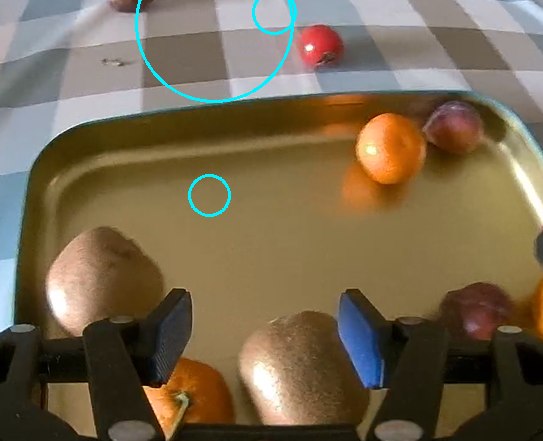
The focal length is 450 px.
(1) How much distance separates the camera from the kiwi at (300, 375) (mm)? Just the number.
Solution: 167
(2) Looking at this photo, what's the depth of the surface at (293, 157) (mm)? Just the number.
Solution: 273
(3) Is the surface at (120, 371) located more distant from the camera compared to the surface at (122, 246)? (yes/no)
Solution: no
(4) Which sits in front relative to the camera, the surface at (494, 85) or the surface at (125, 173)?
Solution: surface at (125, 173)
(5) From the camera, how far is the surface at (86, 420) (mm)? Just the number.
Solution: 178
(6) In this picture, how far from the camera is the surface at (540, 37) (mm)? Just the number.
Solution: 394
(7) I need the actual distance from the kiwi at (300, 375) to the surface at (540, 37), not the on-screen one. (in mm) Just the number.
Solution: 438
